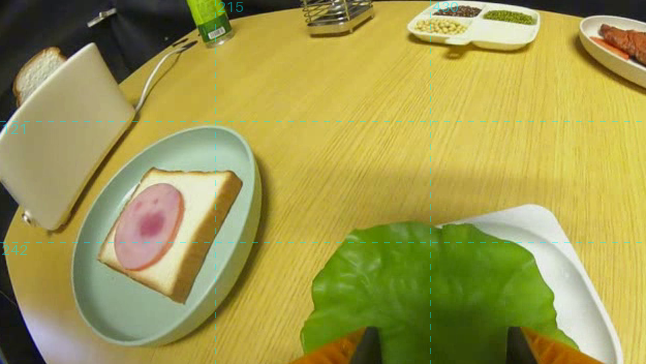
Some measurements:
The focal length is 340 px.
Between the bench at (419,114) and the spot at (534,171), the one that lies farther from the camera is the bench at (419,114).
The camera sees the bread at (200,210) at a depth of 0.225 meters.
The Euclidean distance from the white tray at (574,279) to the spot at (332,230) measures 0.144 meters.
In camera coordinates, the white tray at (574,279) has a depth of 0.128 meters.
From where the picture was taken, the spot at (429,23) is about 0.371 meters away.
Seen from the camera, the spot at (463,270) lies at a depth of 0.137 meters.
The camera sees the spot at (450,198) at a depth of 0.198 meters.
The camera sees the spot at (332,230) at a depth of 0.210 meters.
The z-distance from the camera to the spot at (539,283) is 0.120 meters.
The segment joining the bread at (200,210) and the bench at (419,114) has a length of 0.189 meters.
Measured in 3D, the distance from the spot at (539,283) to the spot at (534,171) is 0.104 meters.
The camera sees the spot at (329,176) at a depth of 0.244 meters.
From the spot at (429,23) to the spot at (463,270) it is 0.368 meters.
